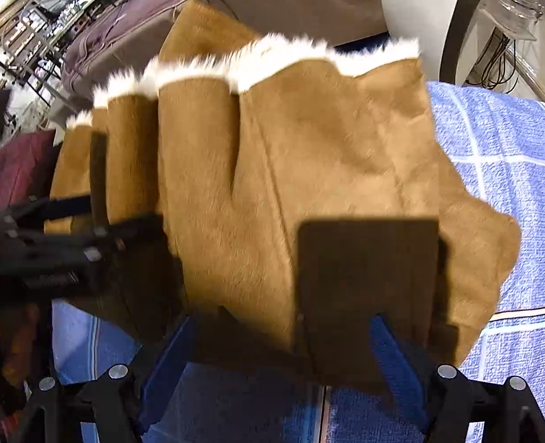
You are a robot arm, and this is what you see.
### Compare the depth of the surface at (70,364) and the surface at (485,119); which is closer to the camera?
surface at (485,119)

### depth from camera for the surface at (57,339)
Give it in meters. Number only.
0.34

### Any idea how far the surface at (299,407) is from the surface at (93,352), in meters? Number only.
0.31

### How far back from the lens is the surface at (91,337), in meters? Number only.
0.31

